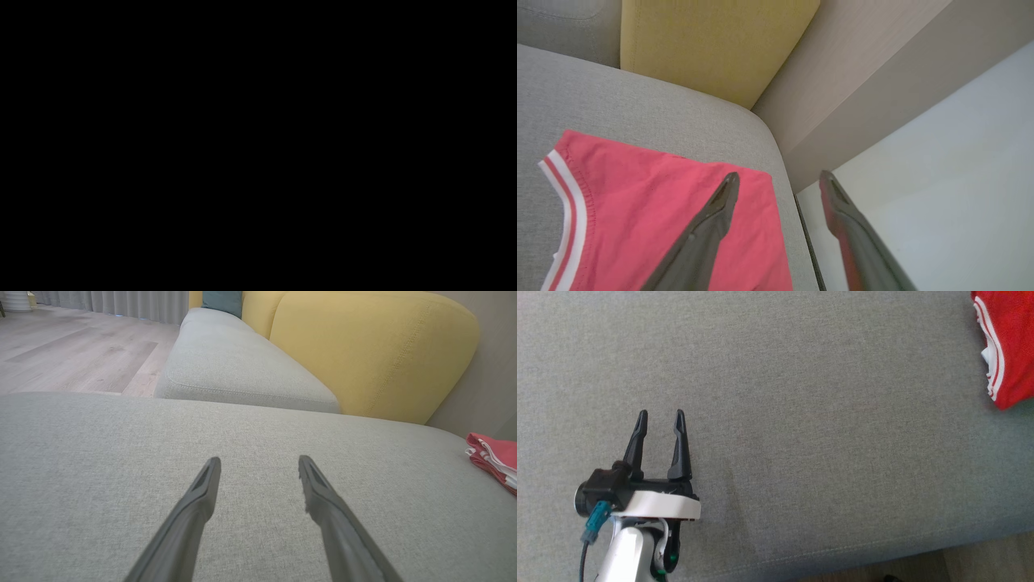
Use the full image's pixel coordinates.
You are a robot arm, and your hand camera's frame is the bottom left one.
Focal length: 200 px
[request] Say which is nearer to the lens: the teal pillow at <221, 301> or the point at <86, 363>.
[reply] point at <86, 363>
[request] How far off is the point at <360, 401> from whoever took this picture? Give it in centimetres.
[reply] 63.3
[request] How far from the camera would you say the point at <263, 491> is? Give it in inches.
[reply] 7.7
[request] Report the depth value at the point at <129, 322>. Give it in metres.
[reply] 2.540
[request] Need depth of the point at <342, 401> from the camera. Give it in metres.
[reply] 0.696
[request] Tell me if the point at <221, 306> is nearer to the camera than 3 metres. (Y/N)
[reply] Y
